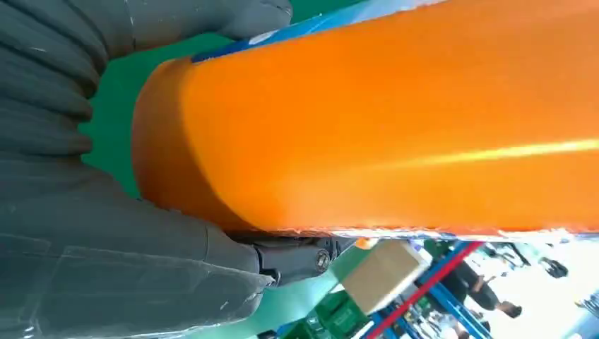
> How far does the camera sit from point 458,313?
About 223.1 cm from the camera.
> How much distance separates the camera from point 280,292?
The depth is 65.4 cm.
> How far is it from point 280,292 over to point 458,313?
I'd say 214.0 cm.
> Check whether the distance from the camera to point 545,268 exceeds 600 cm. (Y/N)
N
